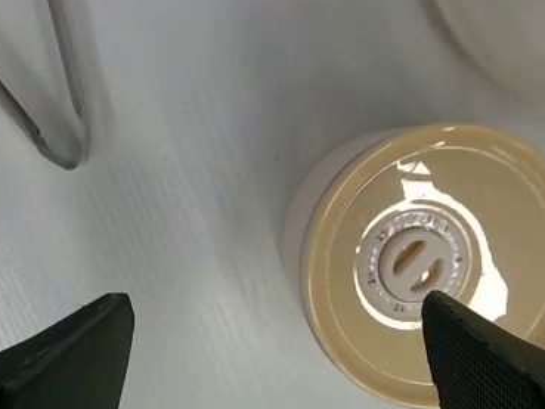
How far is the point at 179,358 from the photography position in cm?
28.7

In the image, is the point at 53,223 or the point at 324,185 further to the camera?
the point at 53,223

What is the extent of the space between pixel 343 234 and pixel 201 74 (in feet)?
0.354

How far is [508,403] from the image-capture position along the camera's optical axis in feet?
0.299

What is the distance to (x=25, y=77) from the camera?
263 millimetres

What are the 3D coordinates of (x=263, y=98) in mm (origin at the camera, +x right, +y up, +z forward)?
(-4, 50, 278)

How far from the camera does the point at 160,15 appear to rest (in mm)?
268

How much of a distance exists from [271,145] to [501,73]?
0.376 feet

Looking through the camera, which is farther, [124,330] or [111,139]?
[111,139]

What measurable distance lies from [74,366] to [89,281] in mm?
177

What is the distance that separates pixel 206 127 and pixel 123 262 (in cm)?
7.6

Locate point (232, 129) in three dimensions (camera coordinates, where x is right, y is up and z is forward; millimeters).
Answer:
(-19, 36, 278)

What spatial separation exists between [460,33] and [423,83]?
28mm

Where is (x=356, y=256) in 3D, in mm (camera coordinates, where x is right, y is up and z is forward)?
(32, -20, 221)

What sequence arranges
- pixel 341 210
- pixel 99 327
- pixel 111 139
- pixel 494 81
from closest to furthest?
pixel 99 327 → pixel 341 210 → pixel 111 139 → pixel 494 81

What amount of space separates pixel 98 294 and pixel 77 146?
0.234 feet

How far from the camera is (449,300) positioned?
0.135 meters

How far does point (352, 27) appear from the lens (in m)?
0.280

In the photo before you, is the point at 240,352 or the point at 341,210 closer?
the point at 341,210

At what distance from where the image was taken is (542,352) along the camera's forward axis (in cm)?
10.1

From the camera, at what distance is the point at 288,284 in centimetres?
28.7

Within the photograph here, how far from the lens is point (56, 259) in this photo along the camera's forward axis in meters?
0.274

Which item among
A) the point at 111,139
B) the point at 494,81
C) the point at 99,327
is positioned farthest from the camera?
the point at 494,81
